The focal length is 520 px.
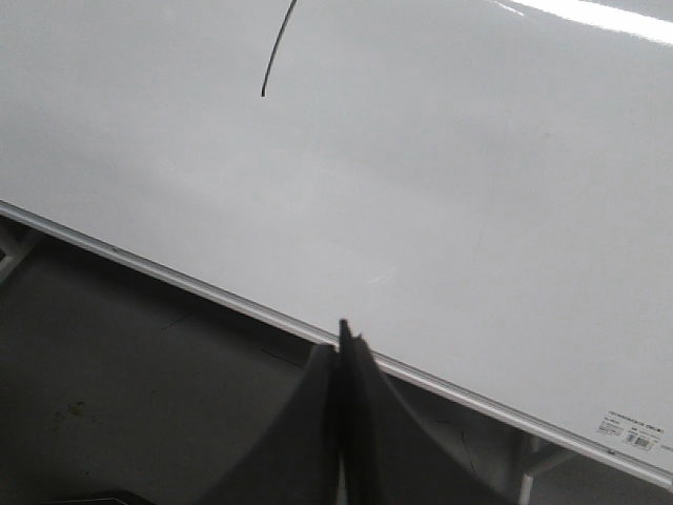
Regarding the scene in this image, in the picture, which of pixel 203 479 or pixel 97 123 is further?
pixel 203 479

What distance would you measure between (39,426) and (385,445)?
1.286m

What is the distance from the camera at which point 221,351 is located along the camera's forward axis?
4.034ft

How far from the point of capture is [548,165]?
0.397 metres

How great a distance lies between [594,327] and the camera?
432 mm

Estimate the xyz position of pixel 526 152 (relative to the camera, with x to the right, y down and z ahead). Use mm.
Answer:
(148, -68, 398)

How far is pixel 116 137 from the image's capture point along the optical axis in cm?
51.5

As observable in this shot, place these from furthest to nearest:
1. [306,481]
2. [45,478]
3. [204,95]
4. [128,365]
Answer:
[128,365], [45,478], [204,95], [306,481]

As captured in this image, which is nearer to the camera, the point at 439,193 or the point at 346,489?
the point at 346,489

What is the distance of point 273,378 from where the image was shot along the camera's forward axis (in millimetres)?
1201

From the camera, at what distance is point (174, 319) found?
1267 millimetres

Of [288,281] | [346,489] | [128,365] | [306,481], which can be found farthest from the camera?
[128,365]

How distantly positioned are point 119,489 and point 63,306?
46.1cm

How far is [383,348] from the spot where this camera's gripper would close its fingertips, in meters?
0.402

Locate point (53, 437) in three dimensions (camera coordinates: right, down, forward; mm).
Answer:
(-598, 419, 1115)

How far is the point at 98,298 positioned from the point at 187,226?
0.887 m

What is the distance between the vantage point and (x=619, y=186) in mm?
386

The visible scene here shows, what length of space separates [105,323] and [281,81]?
1016mm

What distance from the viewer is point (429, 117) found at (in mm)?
411

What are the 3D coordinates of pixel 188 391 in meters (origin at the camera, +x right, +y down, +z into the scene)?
(-0.327, 0.343, 1.180)

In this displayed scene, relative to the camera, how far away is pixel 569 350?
1.469 feet

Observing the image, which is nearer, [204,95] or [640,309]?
[640,309]

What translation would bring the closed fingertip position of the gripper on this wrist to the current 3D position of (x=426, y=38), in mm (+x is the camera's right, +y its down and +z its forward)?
(67, -183, 274)

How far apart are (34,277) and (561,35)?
1329 mm

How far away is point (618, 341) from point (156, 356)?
1.041m

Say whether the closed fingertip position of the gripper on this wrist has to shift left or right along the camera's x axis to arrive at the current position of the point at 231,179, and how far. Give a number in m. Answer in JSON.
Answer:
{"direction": "left", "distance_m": 0.099}

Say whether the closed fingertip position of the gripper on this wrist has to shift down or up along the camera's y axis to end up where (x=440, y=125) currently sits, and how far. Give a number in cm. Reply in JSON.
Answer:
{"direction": "up", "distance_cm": 12.3}
